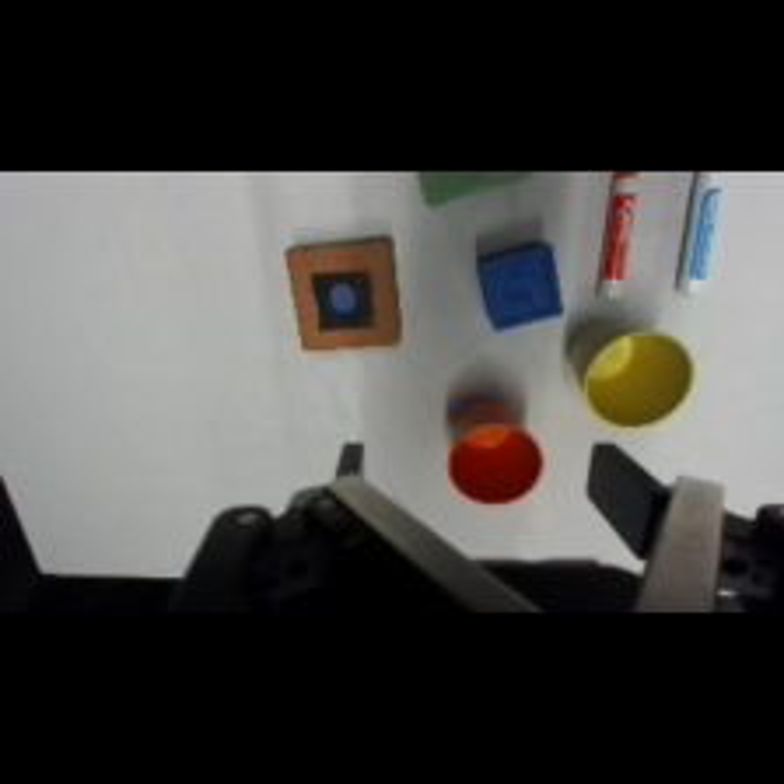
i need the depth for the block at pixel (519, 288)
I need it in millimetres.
344
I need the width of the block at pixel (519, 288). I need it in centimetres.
5.7
